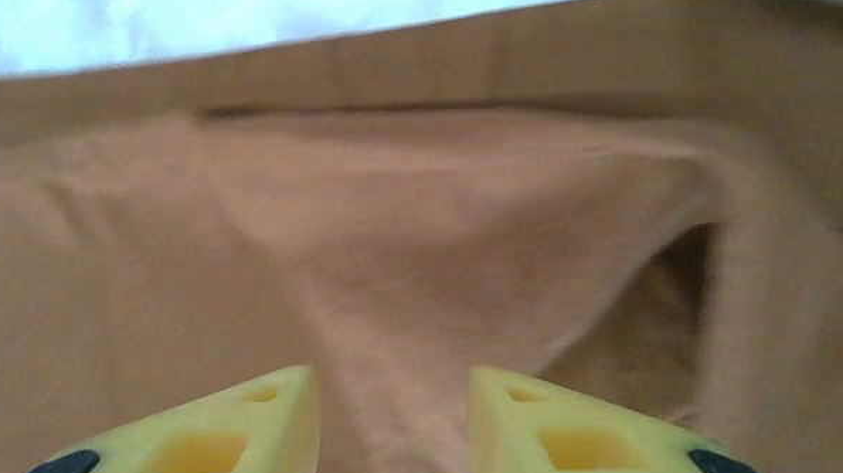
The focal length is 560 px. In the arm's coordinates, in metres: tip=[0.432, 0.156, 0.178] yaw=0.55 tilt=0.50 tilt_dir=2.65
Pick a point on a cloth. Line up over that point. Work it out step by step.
Cloth: pixel (363, 248)
Spot straight below the gripper: (483, 256)
Gap right in the picture ≈ -0.053 m
Gap up in the picture ≈ 0.002 m
Picture right, in the arm's axes = (cos(yaw), sin(yaw)) = (cos(0.55), sin(0.55)) = (0.853, 0.523)
Picture up, in the arm's axes = (-sin(yaw), cos(yaw)) = (-0.523, 0.853)
Move = gap right * picture right + gap up * picture up = -0.053 * (0.853, 0.523) + 0.002 * (-0.523, 0.853) = (-0.046, -0.026) m
Goal = tip + move = (0.432, 0.156) + (-0.046, -0.026) = (0.386, 0.130) m
Length of the move = sqrt((-0.046)^2 + (-0.026)^2) = 0.053 m
Lined up before moving (within 0.02 m)? 0.053 >= 0.02, so no
